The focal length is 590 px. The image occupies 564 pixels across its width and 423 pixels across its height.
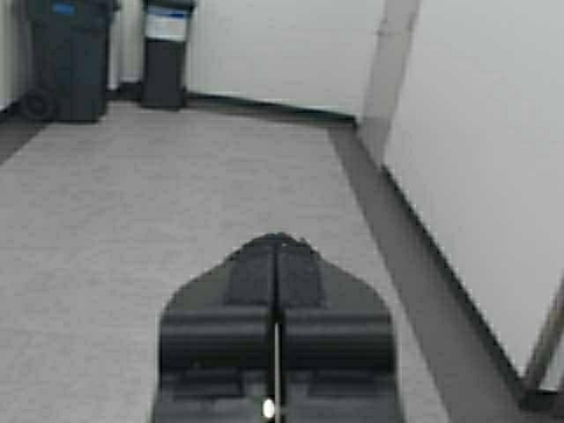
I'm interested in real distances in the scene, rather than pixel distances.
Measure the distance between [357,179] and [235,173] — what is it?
618mm

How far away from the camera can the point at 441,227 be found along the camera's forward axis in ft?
7.015

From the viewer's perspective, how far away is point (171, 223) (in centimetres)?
211.9

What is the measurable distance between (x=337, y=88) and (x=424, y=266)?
1863 millimetres

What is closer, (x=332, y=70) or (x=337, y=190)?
(x=337, y=190)

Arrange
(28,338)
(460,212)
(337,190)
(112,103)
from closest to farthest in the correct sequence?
(28,338), (460,212), (337,190), (112,103)

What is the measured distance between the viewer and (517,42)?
5.726 feet

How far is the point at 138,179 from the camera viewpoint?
7.995ft

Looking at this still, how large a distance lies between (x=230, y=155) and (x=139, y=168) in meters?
0.520

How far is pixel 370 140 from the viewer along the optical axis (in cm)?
327.8

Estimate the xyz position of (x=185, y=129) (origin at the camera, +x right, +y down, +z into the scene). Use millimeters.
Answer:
(-530, -542, 3189)

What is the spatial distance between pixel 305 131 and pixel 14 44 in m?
1.607

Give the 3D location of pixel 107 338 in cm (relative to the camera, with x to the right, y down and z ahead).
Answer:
(-44.1, 27.7, 147.9)

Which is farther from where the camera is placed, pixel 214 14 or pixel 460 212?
pixel 214 14

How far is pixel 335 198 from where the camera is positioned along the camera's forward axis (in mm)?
2614

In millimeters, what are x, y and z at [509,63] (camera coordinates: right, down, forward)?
(687, -501, 1782)

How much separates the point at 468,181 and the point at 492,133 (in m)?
0.195

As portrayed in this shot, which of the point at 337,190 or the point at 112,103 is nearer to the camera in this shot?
the point at 337,190

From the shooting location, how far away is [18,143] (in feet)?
8.549

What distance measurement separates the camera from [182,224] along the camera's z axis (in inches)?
83.76

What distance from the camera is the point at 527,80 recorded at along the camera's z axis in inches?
65.64

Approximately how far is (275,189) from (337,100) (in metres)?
1.352

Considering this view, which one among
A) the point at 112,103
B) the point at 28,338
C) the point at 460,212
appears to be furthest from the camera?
the point at 112,103
